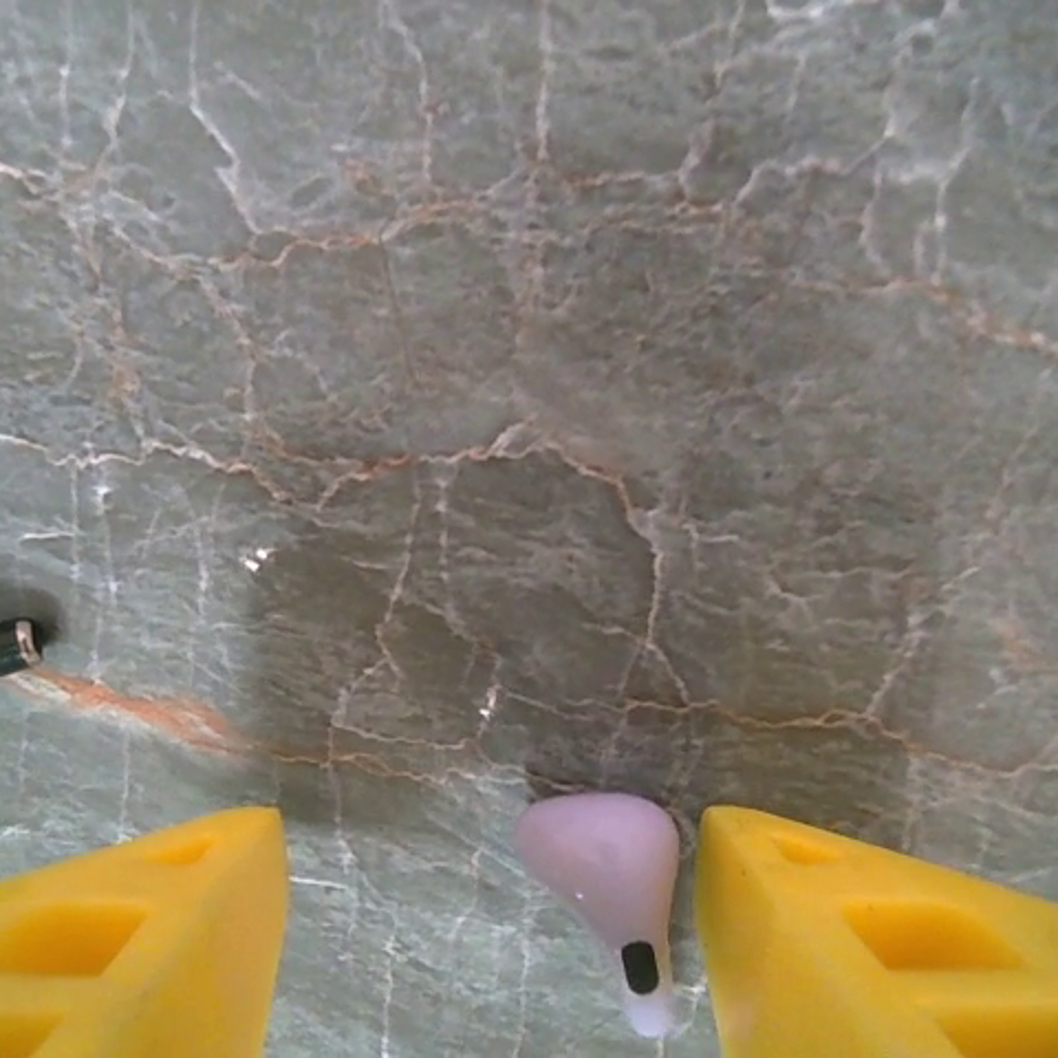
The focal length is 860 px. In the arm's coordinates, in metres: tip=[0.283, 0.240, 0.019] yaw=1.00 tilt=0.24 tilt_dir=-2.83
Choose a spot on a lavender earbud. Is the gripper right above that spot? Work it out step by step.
Lavender earbud: pixel (602, 849)
Spot straight below the gripper: (495, 828)
Gap right in the picture ≈ 0.012 m
Gap up in the picture ≈ 0.003 m
Picture right, in the arm's axes = (cos(yaw), sin(yaw)) = (cos(1.00), sin(1.00)) = (0.540, 0.841)
Picture up, in the arm's axes = (-sin(yaw), cos(yaw)) = (-0.841, 0.540)
Move = gap right × picture right + gap up × picture up = 0.012 × (0.540, 0.841) + 0.003 × (-0.841, 0.540) = (0.004, 0.012) m
Goal = tip + move = (0.283, 0.240) + (0.004, 0.012) = (0.287, 0.252) m
Length of the move = √(0.004² + 0.012²) = 0.013 m
Lined up (within 0.02 m)? 0.013 < 0.02, so yes
